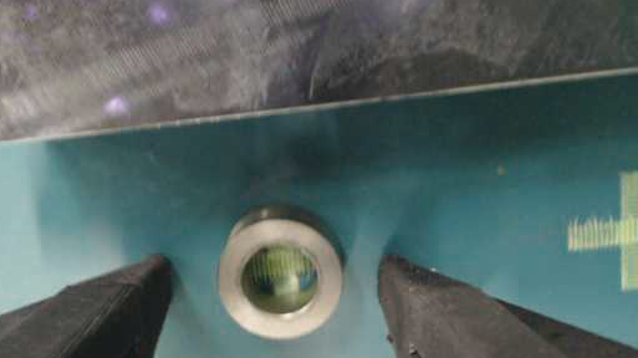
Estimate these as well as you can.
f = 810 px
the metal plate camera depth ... 127 millimeters
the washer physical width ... 24 millimeters
